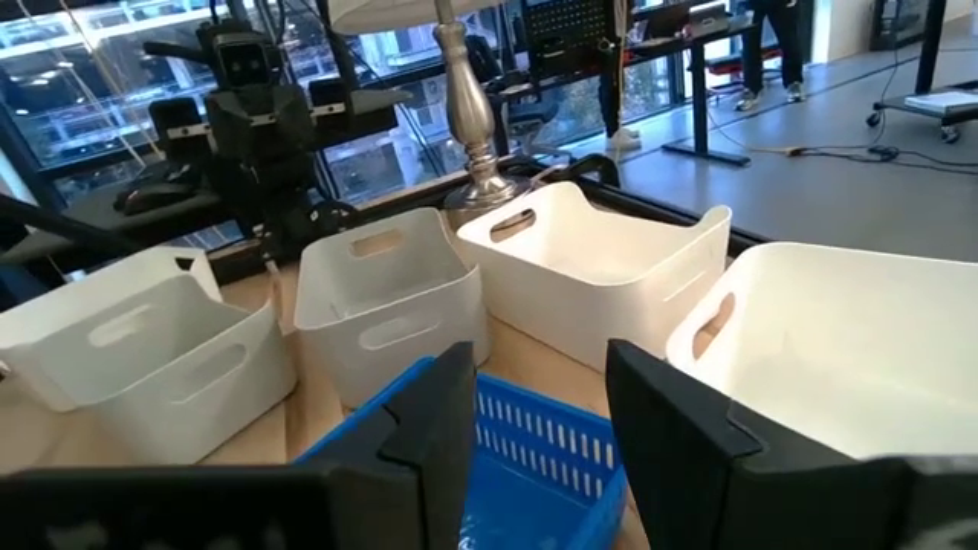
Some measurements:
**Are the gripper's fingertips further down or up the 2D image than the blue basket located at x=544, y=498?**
In the 2D image, the gripper's fingertips appear further up.

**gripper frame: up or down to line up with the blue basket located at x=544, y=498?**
It's down in the gripper's frame.

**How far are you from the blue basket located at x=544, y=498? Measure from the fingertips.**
The blue basket located at x=544, y=498 is 0.196 meters away.

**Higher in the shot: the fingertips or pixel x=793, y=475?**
The fingertips are higher in the shot.

